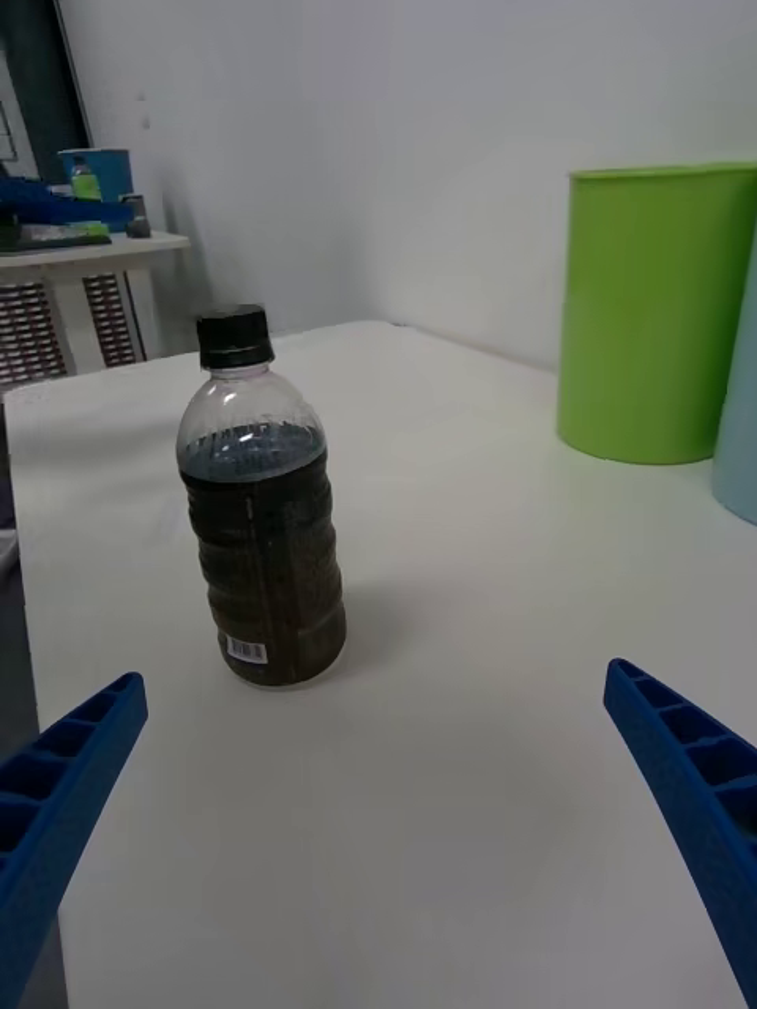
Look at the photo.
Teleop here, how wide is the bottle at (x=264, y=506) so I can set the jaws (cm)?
Approx. 6.5 centimetres
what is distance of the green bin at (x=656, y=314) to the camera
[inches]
Approx. 17.7 inches
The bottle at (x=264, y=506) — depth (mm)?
Approx. 269 millimetres
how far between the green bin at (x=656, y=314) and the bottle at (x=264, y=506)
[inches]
Approx. 13.5 inches
